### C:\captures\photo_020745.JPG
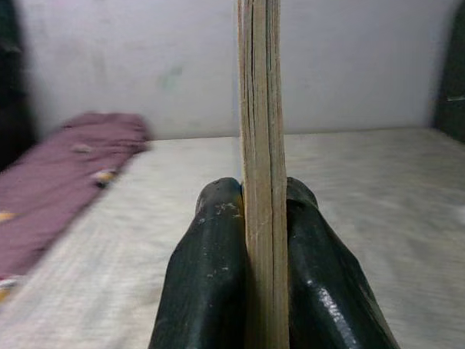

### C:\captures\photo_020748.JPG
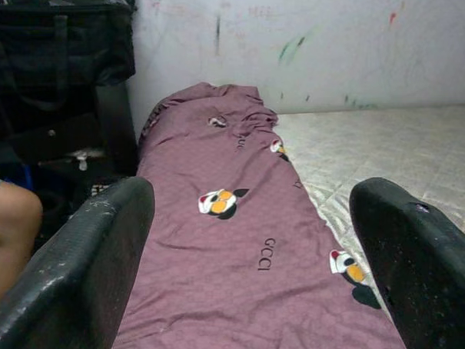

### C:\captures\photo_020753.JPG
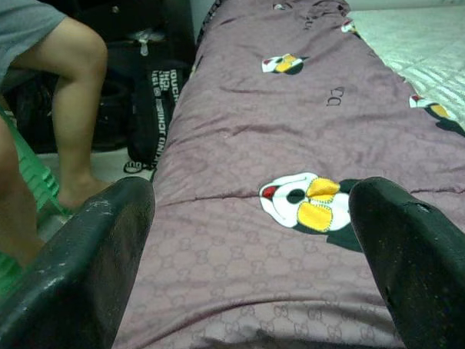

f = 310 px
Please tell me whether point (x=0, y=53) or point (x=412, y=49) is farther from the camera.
Point (x=412, y=49).
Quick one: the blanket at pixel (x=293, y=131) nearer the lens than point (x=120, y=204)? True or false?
False.
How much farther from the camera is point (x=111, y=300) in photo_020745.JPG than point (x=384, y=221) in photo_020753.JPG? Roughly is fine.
520 mm.
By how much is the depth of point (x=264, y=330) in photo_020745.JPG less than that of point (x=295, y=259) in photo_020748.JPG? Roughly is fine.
520 mm.
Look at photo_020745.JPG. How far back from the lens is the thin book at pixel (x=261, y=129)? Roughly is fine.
Approximately 67 mm.
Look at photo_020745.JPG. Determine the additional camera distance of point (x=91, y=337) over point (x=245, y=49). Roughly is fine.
Approximately 459 mm.
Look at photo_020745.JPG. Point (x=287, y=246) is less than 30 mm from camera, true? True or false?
False.
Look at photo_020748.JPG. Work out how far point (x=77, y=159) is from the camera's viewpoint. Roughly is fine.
Approximately 1038 mm.
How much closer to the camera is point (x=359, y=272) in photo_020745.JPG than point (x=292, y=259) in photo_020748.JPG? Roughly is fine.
524 mm.
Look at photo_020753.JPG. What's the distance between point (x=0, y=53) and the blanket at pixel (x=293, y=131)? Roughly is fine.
Approximately 610 mm.
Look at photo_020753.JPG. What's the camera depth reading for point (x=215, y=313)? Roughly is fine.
Approximately 225 mm.
